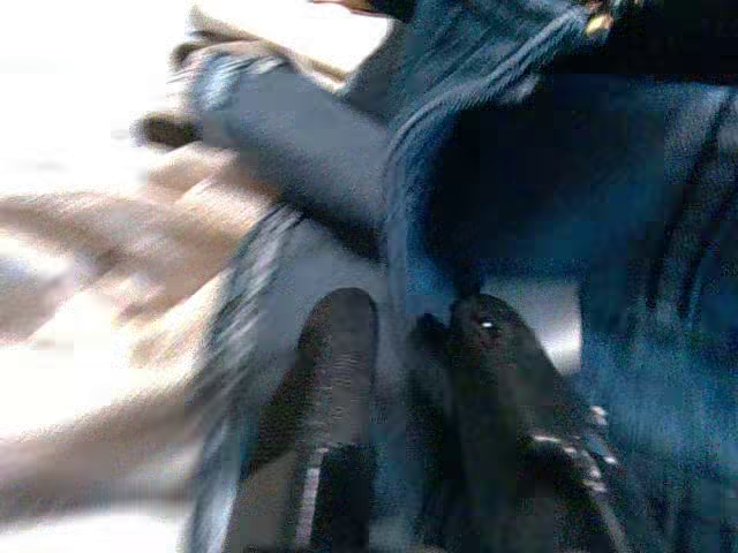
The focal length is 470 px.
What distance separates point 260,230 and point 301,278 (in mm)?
22

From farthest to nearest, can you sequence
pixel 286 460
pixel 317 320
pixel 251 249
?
pixel 251 249 → pixel 317 320 → pixel 286 460

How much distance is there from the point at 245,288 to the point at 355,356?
5.7 cm

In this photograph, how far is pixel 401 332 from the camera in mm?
100

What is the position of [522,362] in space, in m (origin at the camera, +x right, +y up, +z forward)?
(0.022, -0.012, 0.069)

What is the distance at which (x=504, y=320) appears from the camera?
8.0 centimetres

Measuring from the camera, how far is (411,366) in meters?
0.098

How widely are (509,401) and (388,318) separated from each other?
4.4cm

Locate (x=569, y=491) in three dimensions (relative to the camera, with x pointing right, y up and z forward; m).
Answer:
(0.023, -0.025, 0.056)

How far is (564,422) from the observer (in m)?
0.060

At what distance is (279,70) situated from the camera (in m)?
0.146

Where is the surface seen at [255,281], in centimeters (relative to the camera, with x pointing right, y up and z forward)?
(-3.0, -0.1, 12.0)

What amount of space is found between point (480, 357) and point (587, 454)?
0.020 m

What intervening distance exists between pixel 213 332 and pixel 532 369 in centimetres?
7.7

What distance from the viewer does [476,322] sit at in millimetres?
81

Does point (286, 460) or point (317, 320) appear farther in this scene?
point (317, 320)

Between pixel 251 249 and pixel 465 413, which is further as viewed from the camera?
pixel 251 249

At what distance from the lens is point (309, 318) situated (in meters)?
0.084

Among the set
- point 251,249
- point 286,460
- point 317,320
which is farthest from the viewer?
point 251,249

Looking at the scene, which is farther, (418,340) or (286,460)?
(418,340)

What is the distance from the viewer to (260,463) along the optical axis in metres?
0.058

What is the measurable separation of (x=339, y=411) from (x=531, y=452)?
0.081ft

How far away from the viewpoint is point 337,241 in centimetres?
12.5
